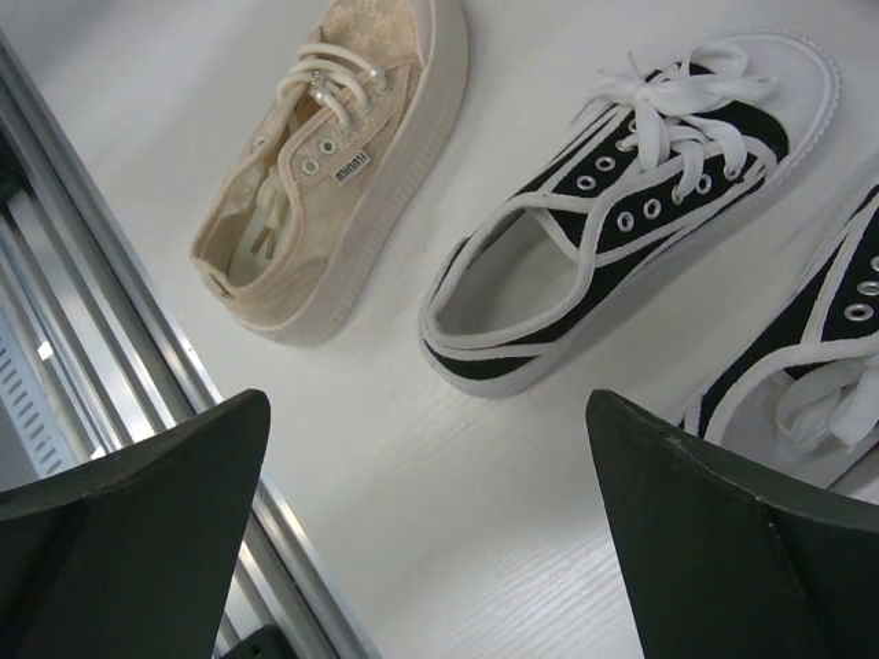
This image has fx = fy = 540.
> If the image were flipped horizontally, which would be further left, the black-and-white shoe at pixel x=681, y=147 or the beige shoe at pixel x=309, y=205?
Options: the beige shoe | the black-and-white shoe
the black-and-white shoe
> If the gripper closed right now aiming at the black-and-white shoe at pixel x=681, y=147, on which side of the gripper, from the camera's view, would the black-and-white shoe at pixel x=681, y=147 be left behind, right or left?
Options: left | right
right
